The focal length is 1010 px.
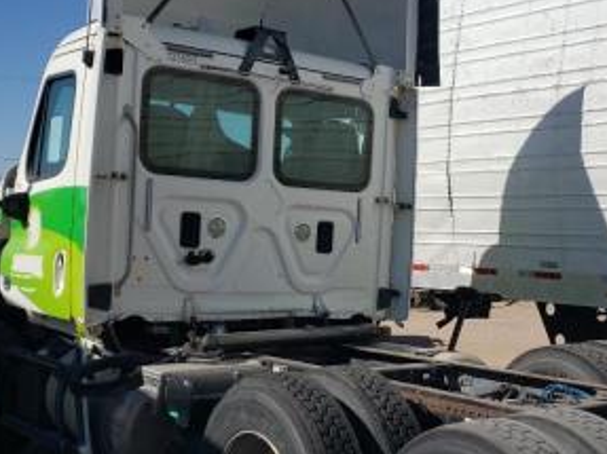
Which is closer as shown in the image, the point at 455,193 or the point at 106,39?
the point at 106,39

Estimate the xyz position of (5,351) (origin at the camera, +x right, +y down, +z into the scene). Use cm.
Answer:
(-203, 86, 723)

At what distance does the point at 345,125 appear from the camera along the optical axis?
6816 millimetres

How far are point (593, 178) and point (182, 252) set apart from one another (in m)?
3.20

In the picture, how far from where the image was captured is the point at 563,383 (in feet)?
16.1

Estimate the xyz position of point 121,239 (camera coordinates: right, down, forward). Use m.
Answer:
(-1.04, 0.08, 6.05)

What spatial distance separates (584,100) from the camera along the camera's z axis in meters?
7.60

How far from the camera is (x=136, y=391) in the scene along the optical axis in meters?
5.67

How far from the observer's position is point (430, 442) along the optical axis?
3675mm

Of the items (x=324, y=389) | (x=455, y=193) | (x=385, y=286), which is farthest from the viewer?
(x=455, y=193)

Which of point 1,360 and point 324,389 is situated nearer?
point 324,389

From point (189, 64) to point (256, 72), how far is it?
440mm

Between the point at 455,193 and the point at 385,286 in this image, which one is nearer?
the point at 385,286

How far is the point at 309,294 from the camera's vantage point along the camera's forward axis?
671cm

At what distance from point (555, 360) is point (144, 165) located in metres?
2.71

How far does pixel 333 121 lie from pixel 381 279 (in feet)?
3.75

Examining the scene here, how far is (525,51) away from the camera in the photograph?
323 inches

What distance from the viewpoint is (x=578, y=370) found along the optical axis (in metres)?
5.83

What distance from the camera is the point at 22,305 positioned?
6.97 metres

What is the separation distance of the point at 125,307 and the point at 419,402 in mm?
2161

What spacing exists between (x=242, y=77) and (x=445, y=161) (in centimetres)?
318

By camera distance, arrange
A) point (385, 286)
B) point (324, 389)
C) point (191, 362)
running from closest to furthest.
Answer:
point (324, 389) → point (191, 362) → point (385, 286)

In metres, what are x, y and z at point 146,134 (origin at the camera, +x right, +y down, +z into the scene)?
(-0.90, -0.54, 6.10)
